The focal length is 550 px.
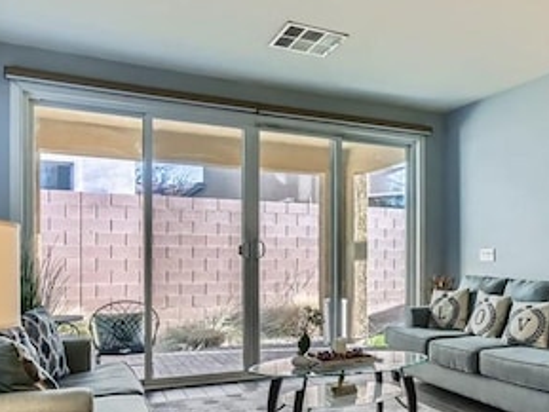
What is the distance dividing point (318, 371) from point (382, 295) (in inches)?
107

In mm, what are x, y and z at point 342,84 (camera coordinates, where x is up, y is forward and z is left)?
(1096, 5064, -660)

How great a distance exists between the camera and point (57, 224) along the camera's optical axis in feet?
15.4

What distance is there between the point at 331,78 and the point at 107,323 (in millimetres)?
2803

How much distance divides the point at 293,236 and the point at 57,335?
245 cm

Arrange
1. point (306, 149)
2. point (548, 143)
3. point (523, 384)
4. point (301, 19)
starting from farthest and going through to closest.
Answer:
point (306, 149) → point (548, 143) → point (301, 19) → point (523, 384)

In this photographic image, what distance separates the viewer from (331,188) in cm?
546

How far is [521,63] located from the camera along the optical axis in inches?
168

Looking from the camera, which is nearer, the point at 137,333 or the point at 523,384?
the point at 523,384

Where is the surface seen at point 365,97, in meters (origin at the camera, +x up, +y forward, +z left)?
(1.06, 5.45, -0.94)

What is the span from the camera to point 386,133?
565cm

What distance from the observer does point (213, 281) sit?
16.3 ft

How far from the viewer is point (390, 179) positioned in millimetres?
5766

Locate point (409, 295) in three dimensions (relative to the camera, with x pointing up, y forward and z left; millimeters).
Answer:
(-968, 5669, -1471)

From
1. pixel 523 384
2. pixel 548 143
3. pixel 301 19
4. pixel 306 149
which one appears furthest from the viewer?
pixel 306 149

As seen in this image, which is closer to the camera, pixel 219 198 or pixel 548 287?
pixel 548 287

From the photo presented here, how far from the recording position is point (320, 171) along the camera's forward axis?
5460 millimetres

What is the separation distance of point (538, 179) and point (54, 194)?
4003 mm

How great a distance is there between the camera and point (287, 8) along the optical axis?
3.57 m

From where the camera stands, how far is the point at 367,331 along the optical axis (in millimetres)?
5493

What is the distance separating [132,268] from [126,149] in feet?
3.28

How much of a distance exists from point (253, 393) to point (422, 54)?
9.81 ft
